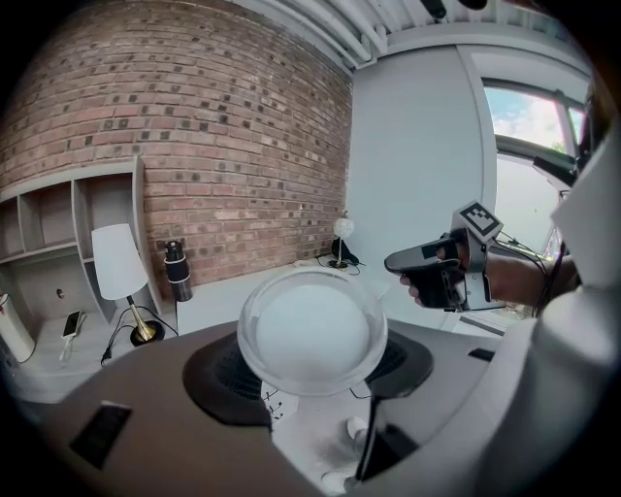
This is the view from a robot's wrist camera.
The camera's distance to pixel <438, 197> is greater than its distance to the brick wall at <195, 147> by 361 mm.
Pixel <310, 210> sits 1009 mm from the camera.
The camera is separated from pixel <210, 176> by 534 mm.
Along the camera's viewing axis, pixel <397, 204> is 1009 mm out.
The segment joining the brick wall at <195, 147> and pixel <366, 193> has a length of 1187 mm.
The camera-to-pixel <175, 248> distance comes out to 434 mm.
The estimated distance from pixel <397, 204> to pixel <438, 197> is 305 mm.
